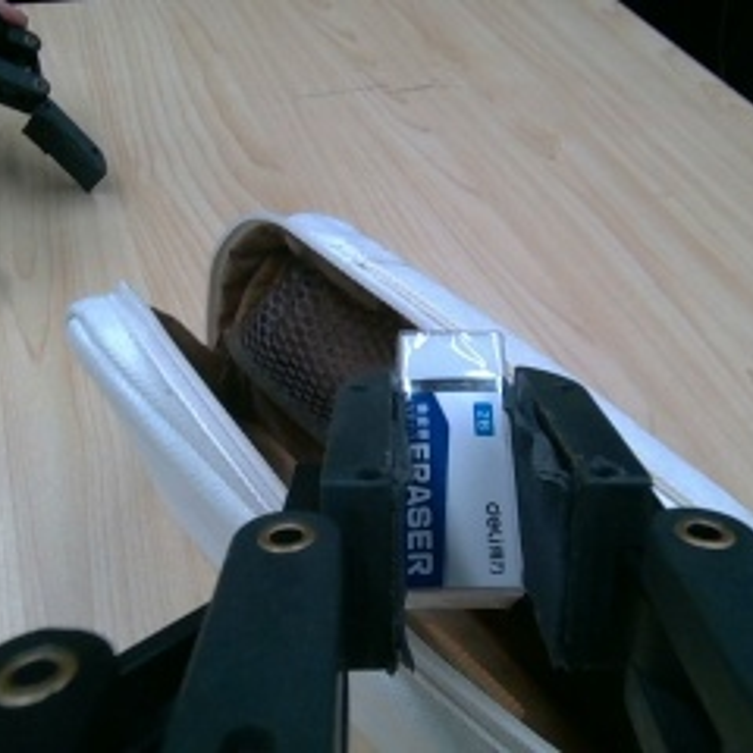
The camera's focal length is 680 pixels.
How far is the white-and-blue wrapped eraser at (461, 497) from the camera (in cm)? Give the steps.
Actual size ≈ 3.6 cm
Edges: (457, 332), (464, 605)
Size in the image = sqrt((464 - 457)^2 + (605 - 332)^2) = 273 px
Depth = focal length * actual size / size in the image = 680 * 3.6 / 273 = 9.0 cm
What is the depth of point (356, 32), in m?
0.483
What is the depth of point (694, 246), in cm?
36.9
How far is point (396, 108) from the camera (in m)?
0.424
